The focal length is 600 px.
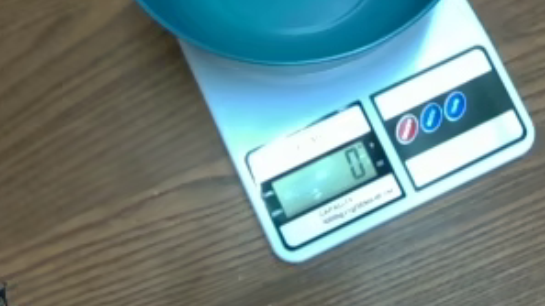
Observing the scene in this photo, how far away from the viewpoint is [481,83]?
0.31 metres

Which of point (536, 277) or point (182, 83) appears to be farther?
point (182, 83)

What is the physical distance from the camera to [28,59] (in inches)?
13.94

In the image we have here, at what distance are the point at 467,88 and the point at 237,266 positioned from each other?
15.5cm

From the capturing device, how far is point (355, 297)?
0.32m

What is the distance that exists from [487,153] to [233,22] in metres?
0.15

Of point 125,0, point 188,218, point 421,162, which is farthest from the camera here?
point 125,0

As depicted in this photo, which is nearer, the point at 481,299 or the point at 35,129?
the point at 481,299

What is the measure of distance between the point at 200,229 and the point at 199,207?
0.039 ft

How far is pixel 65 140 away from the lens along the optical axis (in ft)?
1.13

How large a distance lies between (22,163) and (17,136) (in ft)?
0.06

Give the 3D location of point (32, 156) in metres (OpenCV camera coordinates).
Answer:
(-0.136, 0.002, 0.344)

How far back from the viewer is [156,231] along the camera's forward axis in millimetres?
332

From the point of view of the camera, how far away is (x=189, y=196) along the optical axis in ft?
1.09

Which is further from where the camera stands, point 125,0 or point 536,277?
point 125,0

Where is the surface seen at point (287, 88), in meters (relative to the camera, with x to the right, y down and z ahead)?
(0.008, -0.034, 0.314)

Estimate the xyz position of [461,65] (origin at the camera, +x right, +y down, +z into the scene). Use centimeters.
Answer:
(10.1, -4.7, 31.2)

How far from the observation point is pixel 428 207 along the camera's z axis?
32.2 centimetres

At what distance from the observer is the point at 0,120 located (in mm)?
349

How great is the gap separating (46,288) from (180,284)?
0.07 metres

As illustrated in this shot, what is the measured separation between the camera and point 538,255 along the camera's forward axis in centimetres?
31.4

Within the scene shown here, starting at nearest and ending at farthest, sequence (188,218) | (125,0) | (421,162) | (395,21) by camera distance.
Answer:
1. (395,21)
2. (421,162)
3. (188,218)
4. (125,0)

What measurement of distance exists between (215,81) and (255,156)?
4.6 cm
